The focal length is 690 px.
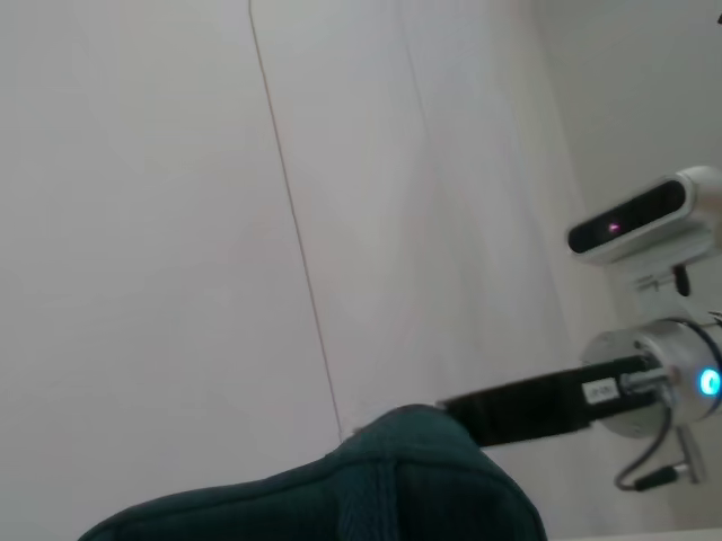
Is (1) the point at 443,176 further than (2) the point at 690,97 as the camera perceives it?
No

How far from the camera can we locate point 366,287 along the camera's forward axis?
783 millimetres

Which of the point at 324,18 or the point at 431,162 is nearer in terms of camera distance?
the point at 324,18

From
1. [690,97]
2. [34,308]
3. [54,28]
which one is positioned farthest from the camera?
[690,97]

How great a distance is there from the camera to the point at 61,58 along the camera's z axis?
53.3 cm

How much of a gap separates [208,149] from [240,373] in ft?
0.69

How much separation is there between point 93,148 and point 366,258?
35.0cm

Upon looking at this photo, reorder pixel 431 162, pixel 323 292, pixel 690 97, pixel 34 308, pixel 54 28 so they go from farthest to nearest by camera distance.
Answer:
pixel 690 97 → pixel 431 162 → pixel 323 292 → pixel 54 28 → pixel 34 308

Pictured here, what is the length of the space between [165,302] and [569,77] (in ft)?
4.16

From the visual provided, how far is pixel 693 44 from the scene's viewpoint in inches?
55.02

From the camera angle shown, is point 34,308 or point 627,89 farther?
point 627,89

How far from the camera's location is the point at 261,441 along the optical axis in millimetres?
595

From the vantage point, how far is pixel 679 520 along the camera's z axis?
1.42 meters

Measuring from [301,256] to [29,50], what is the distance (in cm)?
30.6

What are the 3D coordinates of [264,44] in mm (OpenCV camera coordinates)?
(-96, -249, 750)

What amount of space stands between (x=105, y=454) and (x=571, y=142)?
132.5cm

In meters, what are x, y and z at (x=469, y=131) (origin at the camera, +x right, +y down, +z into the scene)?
(0.193, -0.237, 1.143)

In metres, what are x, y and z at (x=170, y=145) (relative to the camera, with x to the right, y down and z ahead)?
(-0.158, -0.111, 0.600)

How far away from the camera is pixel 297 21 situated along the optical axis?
81.3 cm

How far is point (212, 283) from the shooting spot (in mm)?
596

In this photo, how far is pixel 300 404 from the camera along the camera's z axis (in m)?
0.65

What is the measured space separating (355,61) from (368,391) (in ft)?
1.43

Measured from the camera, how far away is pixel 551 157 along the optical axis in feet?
4.76
